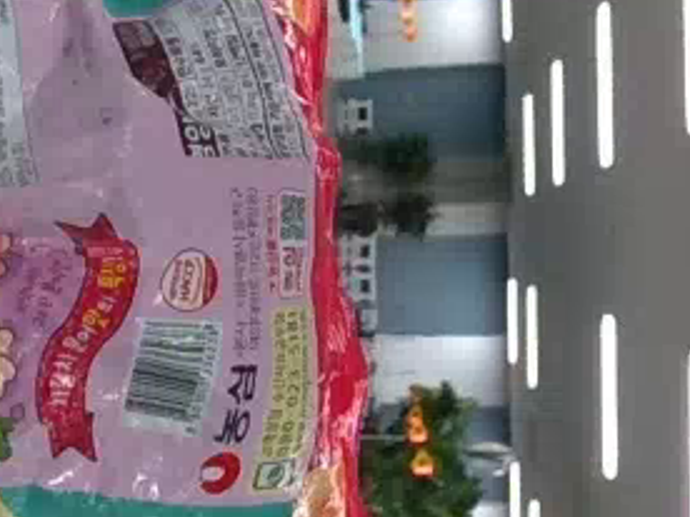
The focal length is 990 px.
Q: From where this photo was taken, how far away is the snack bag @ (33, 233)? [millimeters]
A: 198
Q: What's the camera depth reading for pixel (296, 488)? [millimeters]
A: 242
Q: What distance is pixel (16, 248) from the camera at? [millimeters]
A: 197
